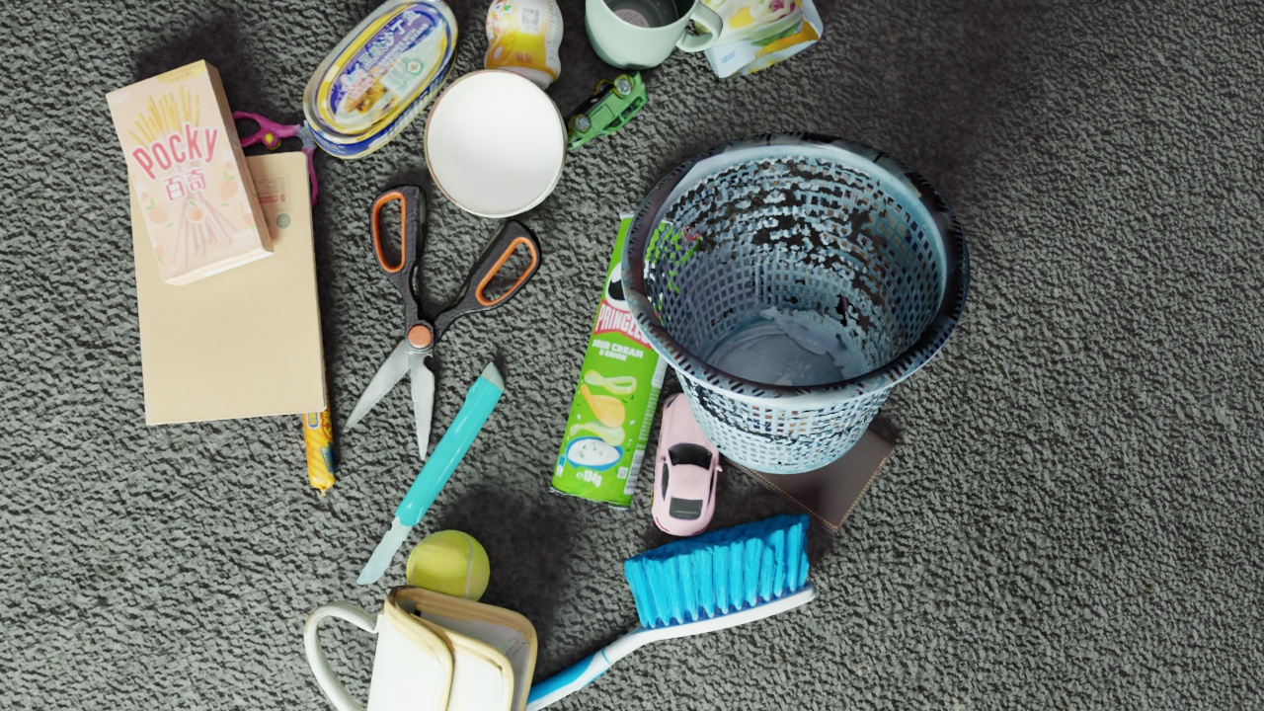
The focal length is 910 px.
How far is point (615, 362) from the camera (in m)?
0.706
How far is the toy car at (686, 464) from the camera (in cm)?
76.5
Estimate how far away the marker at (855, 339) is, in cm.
79.3
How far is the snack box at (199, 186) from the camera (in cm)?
70.6
